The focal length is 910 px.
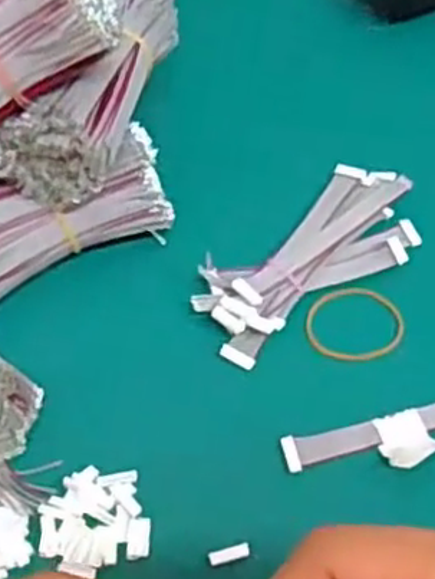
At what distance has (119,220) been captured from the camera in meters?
0.369

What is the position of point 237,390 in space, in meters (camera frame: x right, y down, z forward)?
(0.008, 0.039, 0.348)

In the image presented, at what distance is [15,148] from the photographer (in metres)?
0.347

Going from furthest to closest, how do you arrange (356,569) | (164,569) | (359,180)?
(359,180) > (164,569) > (356,569)

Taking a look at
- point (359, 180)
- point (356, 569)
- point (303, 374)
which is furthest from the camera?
point (359, 180)

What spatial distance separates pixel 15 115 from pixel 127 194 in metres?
0.054

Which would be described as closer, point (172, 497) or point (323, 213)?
point (172, 497)

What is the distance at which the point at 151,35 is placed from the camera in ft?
1.245

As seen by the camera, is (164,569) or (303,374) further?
(303,374)

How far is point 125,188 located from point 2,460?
11.6cm

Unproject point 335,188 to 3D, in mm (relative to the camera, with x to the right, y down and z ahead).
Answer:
(50, -42, 387)

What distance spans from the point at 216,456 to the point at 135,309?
7.0 centimetres

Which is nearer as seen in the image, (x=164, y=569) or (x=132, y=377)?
(x=164, y=569)

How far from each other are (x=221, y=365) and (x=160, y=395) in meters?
0.027

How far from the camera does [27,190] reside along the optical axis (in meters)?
0.356

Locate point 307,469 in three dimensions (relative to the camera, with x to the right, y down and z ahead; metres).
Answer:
(0.033, 0.065, 0.325)

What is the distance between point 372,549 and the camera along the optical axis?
8.06 inches

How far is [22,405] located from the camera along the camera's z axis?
329 millimetres

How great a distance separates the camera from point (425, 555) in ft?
0.657

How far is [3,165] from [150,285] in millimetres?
72

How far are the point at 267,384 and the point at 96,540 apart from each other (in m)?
0.087

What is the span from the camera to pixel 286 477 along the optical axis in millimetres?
325

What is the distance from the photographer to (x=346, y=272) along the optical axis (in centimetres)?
36.5
